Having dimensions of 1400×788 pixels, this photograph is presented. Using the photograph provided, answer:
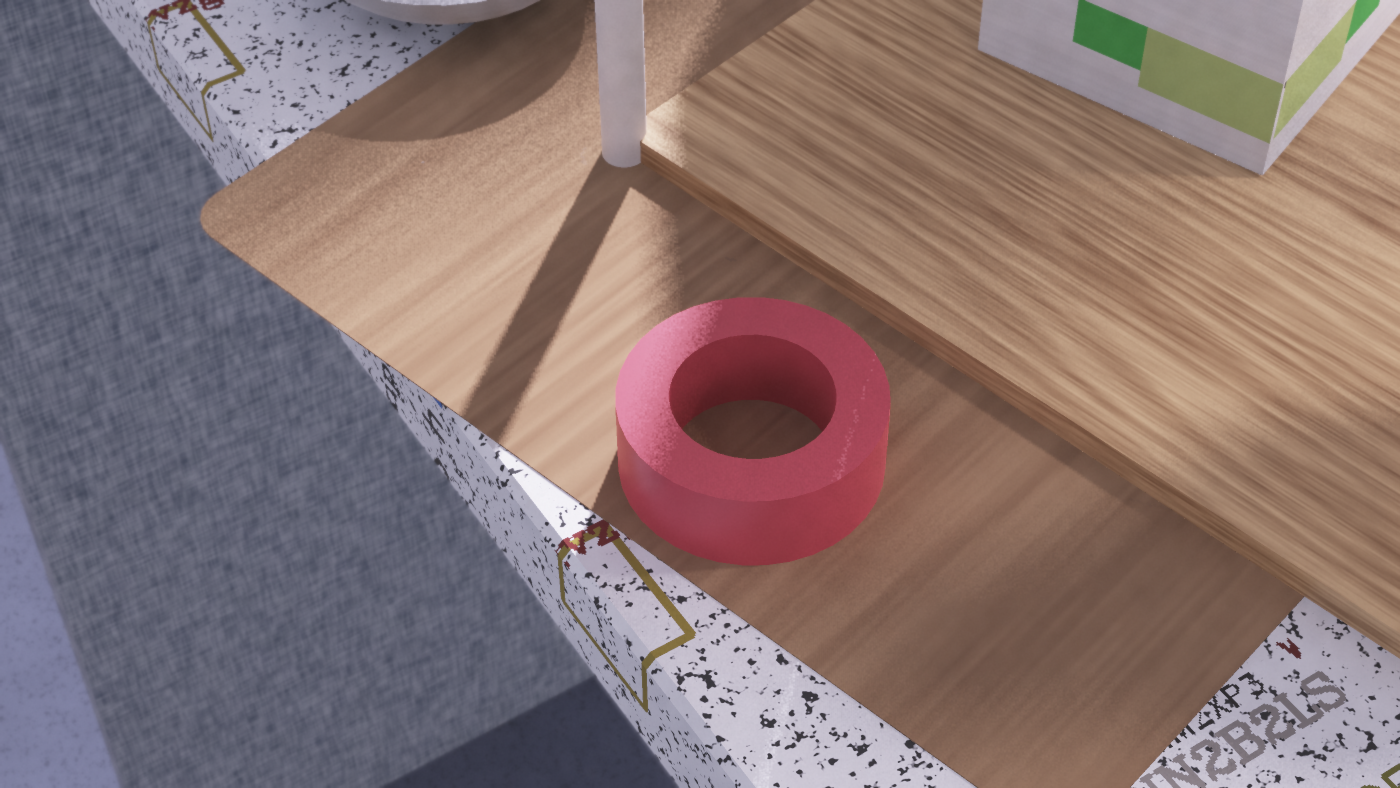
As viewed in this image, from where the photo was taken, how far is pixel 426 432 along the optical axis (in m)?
0.492

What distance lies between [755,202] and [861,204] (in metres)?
0.023

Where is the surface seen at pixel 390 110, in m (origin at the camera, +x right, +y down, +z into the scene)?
(-0.070, -0.064, 0.530)

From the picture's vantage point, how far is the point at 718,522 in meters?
0.434

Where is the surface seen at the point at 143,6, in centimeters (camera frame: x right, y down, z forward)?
(-13.3, -9.2, 55.8)

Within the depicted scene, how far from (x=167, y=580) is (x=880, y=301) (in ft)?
2.749

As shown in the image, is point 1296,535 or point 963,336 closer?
point 1296,535

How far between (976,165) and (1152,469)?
0.091 m

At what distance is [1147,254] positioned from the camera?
0.489 metres

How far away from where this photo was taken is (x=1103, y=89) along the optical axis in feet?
1.695

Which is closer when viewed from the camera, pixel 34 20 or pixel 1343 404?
pixel 1343 404

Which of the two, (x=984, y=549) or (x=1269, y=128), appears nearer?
(x=984, y=549)

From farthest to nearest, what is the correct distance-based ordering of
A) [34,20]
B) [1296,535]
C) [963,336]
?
[34,20]
[963,336]
[1296,535]

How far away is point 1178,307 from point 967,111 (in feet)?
0.237

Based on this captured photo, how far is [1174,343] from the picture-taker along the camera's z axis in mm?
472

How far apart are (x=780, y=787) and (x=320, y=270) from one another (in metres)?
0.160

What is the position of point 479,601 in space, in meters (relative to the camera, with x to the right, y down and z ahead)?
(-0.134, 0.126, 1.420)

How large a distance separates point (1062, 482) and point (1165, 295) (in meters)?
0.052

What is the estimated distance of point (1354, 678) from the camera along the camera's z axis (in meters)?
0.424

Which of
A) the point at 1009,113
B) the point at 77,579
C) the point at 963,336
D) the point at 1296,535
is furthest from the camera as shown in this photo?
the point at 77,579

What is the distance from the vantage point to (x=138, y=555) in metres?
1.221

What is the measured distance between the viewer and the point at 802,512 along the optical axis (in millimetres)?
433

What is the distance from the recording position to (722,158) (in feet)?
1.672
